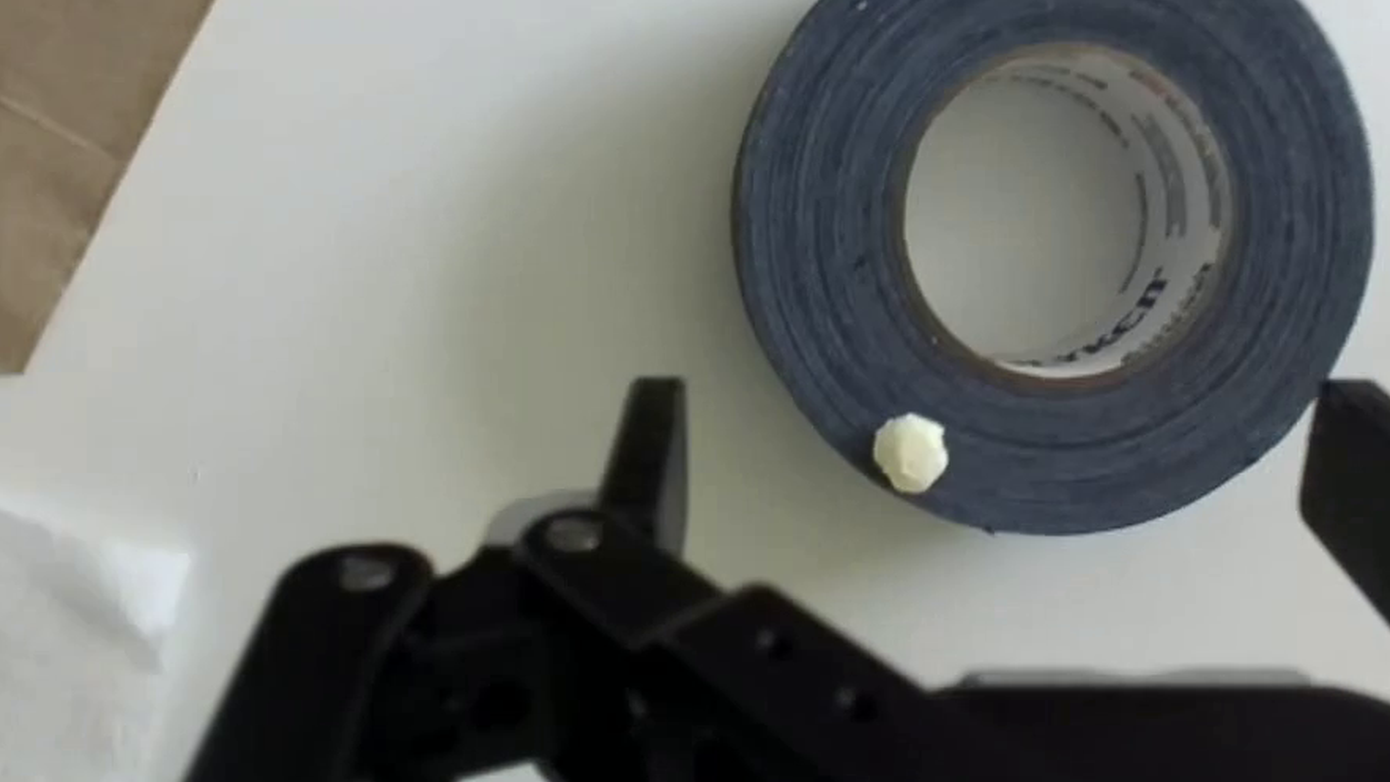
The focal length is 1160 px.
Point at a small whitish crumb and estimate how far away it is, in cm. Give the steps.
Location: (911, 454)
Edge pixels: (910, 413), (910, 492)
Apparent size = 492 − 413 = 79 px
Physical size ≈ 1.8 cm
Depth = focal length × physical size / apparent size = 1160 × 1.8 / 79 = 26.4 cm
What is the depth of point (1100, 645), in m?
0.331
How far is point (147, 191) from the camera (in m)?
0.302
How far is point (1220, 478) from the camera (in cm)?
28.0
